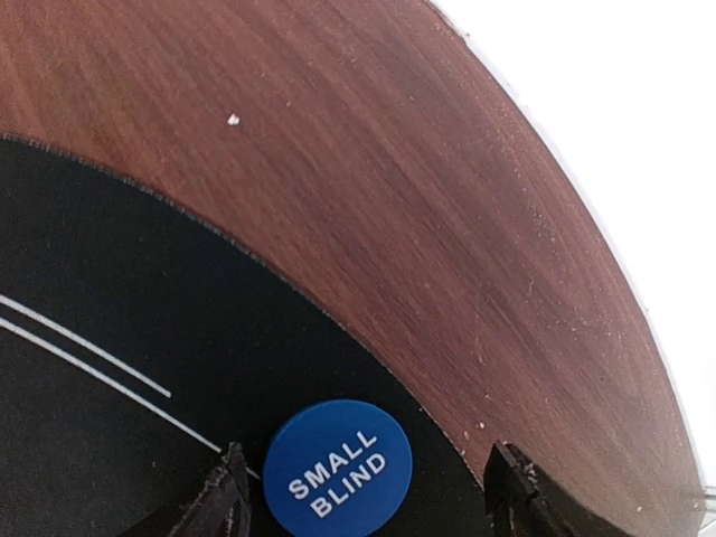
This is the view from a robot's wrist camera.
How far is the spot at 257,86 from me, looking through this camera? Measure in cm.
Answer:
11.8
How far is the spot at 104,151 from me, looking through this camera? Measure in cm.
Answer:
9.2
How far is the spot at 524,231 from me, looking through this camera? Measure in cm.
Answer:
16.3
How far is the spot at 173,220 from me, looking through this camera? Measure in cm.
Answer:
9.7
